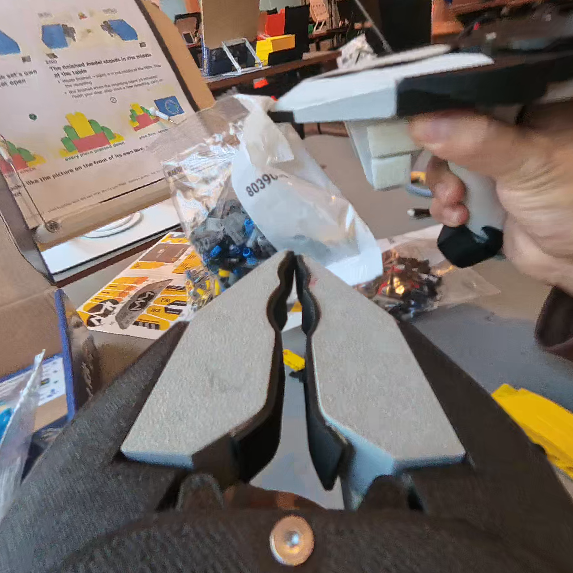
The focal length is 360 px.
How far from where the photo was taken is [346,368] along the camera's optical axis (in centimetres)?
8.2

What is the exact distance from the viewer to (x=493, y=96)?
146mm

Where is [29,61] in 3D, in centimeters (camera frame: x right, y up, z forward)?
(-26.4, 23.4, 38.3)

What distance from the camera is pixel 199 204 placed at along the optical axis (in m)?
0.186

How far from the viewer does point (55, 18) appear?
0.403 m

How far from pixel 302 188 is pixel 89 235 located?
43.4cm

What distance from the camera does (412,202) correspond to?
0.471 m

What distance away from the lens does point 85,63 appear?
0.413 m

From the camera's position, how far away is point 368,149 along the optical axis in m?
0.184

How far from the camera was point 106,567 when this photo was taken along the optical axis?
0.048 meters

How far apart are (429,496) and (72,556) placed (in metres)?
0.053

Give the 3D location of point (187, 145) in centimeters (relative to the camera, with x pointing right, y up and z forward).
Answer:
(-5.0, 7.3, 18.8)

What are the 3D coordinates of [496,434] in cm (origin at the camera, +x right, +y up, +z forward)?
(4.0, -2.8, 6.6)

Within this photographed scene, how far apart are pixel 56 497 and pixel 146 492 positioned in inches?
0.56

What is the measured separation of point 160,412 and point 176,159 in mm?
152

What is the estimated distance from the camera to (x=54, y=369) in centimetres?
29.9
